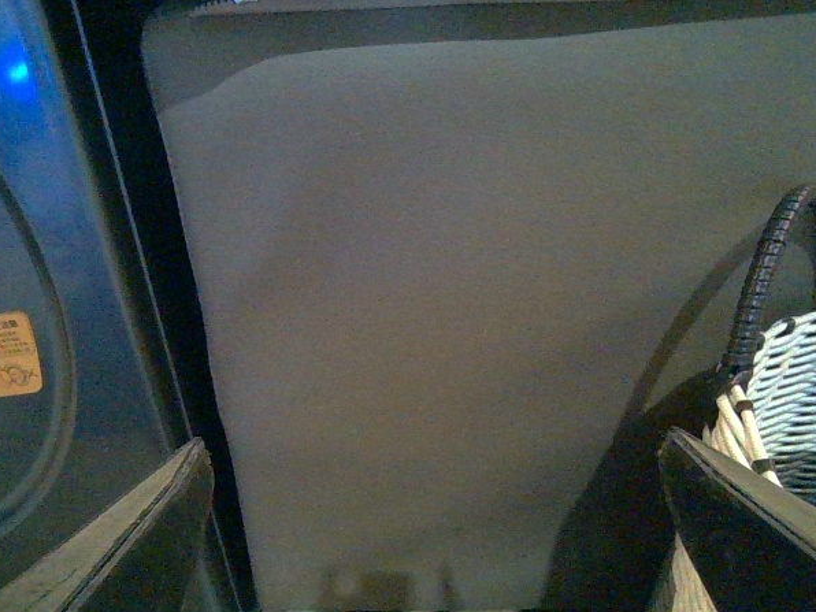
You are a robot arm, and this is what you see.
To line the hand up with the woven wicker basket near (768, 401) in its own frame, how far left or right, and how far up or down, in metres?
right: 0.250, down: 0.154
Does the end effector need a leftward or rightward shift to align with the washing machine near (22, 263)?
left
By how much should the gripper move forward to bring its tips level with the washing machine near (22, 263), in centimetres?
21.5
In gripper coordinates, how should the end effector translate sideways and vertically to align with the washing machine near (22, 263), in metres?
left: 0.217, down: 0.058
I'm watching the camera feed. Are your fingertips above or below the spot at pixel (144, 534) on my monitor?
above
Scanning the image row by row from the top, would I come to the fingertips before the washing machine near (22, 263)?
no
